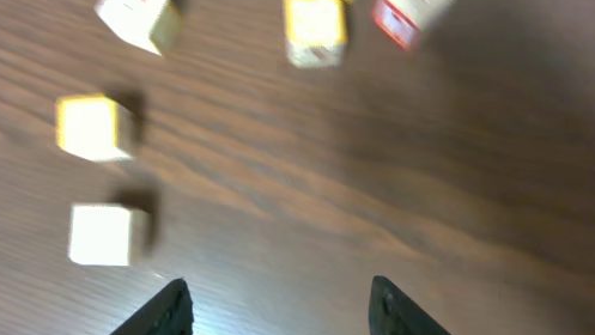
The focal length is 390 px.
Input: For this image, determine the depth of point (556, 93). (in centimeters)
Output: 25.2 centimetres
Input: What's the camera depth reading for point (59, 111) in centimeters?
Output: 24.8 centimetres
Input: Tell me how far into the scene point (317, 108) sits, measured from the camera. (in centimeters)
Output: 24.9 centimetres
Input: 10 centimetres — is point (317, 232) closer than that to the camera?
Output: no
